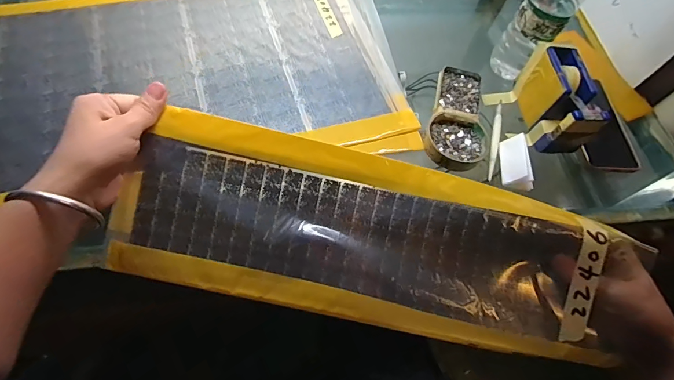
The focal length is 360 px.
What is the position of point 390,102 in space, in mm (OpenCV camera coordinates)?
(76, -124, 520)

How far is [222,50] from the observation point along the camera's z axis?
53.5 centimetres

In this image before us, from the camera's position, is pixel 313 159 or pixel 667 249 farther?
pixel 667 249

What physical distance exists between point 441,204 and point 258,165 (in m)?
0.173

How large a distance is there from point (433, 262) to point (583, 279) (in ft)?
0.418

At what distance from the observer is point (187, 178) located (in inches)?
12.72

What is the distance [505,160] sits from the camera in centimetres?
48.8

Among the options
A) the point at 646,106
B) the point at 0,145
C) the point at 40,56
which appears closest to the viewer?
the point at 0,145

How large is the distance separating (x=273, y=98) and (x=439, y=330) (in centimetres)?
35.5

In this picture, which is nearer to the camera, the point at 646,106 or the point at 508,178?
the point at 508,178

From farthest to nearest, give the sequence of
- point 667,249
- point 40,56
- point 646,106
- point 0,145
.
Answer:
point 667,249 → point 646,106 → point 40,56 → point 0,145

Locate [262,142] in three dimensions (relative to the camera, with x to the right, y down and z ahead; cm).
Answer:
(-6.8, -4.3, 32.6)

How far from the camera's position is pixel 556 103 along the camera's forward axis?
1.585 ft

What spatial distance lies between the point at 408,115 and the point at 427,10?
49.3 cm

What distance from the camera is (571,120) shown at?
17.55 inches

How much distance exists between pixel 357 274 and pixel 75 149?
0.815 feet

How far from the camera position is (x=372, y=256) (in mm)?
343

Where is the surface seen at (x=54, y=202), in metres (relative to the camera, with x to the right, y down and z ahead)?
(-0.193, 0.009, 0.244)

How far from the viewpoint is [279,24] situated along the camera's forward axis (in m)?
0.578

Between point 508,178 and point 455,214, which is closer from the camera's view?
point 455,214

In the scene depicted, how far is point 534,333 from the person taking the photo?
1.086 feet

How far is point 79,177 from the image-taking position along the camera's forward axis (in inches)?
9.96

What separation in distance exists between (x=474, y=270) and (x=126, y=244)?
321 mm
